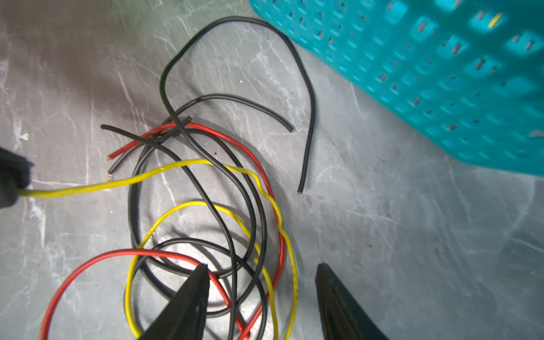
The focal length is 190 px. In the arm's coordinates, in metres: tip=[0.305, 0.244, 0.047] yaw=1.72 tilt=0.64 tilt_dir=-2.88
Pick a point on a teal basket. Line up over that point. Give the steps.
Teal basket: at (446, 60)
Going straight down, the gripper lands at: (271, 256)
Offset right in the picture ≈ 0.068 m
Offset up in the picture ≈ 0.081 m
Picture right, in the arm's axes = (cos(yaw), sin(yaw)) = (cos(1.72), sin(1.72)) = (-0.149, 0.989)
Picture up, in the arm's axes = (-sin(yaw), cos(yaw)) = (-0.989, -0.149)
Move = offset right * picture right + offset up * picture up = 0.068 * (-0.149, 0.989) + 0.081 * (-0.989, -0.149) = (-0.090, 0.055) m
Target = tip + move = (0.305, 0.244) + (-0.090, 0.055) = (0.215, 0.299) m
Distance to move = sqrt((-0.090)^2 + 0.055^2) = 0.105 m
Already lined up (within 0.02 m)? 0.105 >= 0.02, so no
